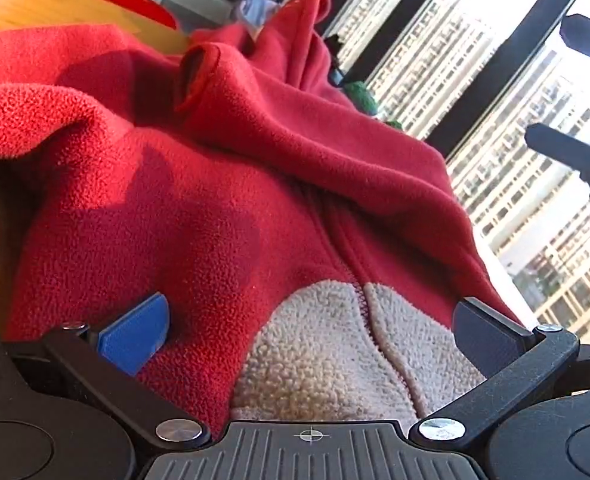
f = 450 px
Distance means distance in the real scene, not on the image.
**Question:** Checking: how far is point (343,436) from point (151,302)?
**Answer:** ~8.7 centimeters

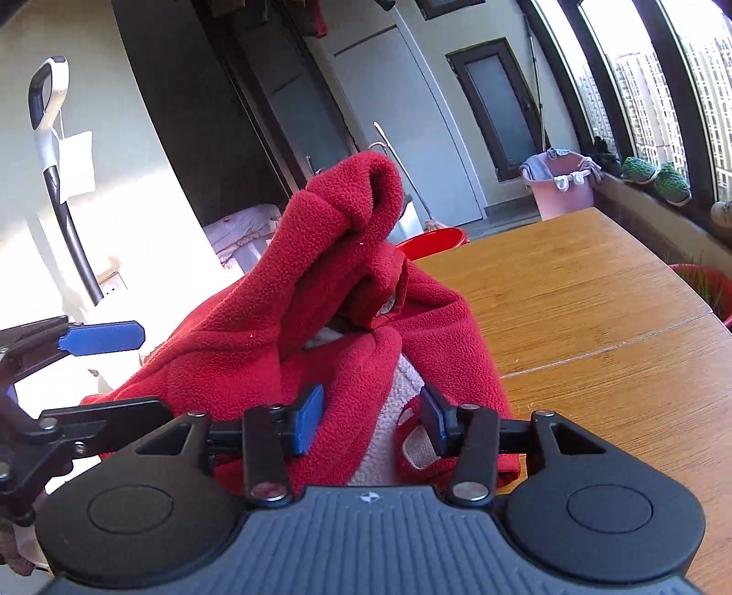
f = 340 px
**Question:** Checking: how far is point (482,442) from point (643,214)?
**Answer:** ~159.5 centimeters

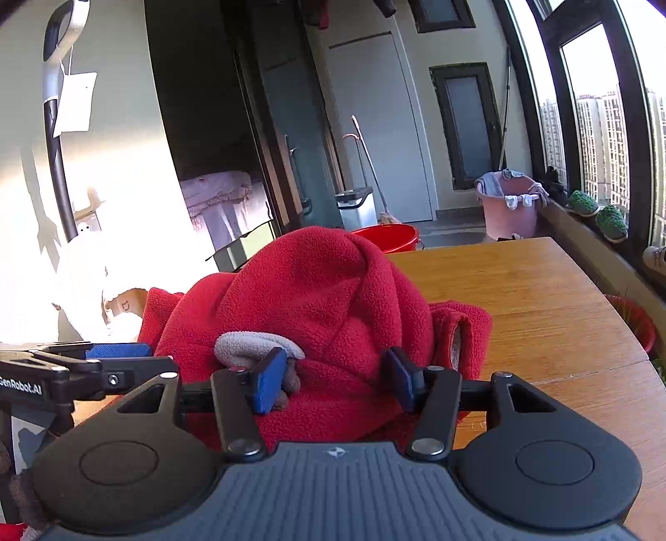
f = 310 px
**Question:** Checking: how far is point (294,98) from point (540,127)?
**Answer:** ~183.5 centimeters

